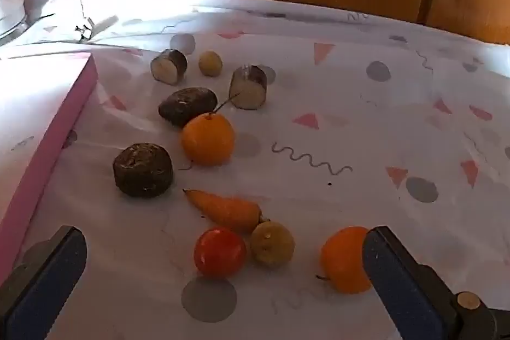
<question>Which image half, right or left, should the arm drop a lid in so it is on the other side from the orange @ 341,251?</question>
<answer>left</answer>
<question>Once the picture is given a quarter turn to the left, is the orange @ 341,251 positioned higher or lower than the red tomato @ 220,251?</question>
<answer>higher</answer>
